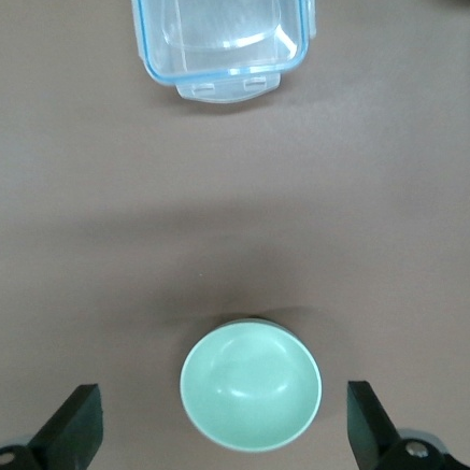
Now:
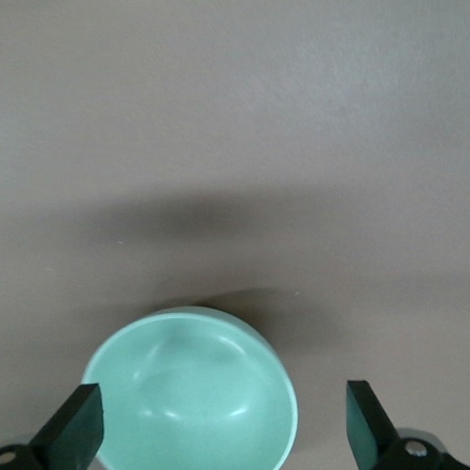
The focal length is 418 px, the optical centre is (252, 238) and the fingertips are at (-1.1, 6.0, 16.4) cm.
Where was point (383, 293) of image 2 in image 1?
[378, 310]
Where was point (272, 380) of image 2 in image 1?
[304, 367]
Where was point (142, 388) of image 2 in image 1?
[213, 375]
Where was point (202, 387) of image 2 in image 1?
[255, 373]
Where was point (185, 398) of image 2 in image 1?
[243, 380]
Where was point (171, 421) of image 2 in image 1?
[233, 396]
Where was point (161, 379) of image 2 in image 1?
[226, 368]
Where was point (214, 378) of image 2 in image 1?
[263, 366]
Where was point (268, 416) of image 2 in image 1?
[301, 391]
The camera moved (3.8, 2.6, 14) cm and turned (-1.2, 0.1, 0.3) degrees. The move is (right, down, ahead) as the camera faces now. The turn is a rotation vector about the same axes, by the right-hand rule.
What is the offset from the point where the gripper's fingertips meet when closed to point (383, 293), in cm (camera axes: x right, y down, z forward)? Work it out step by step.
In image 1: (378, 310)
Lens distortion: small
With the camera's turn undone = (378, 310) rotated by (1.2, -0.1, -0.3) degrees = (377, 300)
Shift in y = 300 - 293 = 7 px, too small to triangulate
Depth by eye ≈ 28.0 cm
Right of the camera = (x - centre x) · depth / focal length = (383 - 252) · 28.0 / 418 = 8.8 cm
Down from the camera = (y - centre y) · depth / focal length = (293 - 238) · 28.0 / 418 = 3.7 cm
From the fingertips = (right, down, depth) - fingertips = (8.8, 3.7, 28.0) - (-1.1, 6.0, 16.4) = (9.9, -2.3, 11.6) cm
Would the fingertips close on that exact spot? no
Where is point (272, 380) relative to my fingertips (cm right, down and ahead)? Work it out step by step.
In image 1: (304, 367)
Lens distortion: small
With the camera's turn undone = (304, 367) rotated by (1.2, -0.1, -0.3) degrees = (304, 357)
Shift in x = 304 - 272 = 32 px
Pixels from centre = 304 - 252 = 52 px
Depth = (focal length · move right - pixels from centre · move ahead) / shift = (418 · 3.8 - 52 · 14) / 32 = (1588.4 - 728) / 32 = 860.4 / 32 = 26.9 cm
Right of the camera = (x - centre x) · depth / focal length = (272 - 252) · 26.9 / 418 = 1.3 cm
Down from the camera = (y - centre y) · depth / focal length = (380 - 238) · 26.9 / 418 = 9.1 cm
From the fingertips = (right, down, depth) - fingertips = (1.3, 9.1, 26.9) - (-1.1, 6.0, 16.4) = (2.4, 3.1, 10.5) cm
Would the fingertips close on that exact spot? no
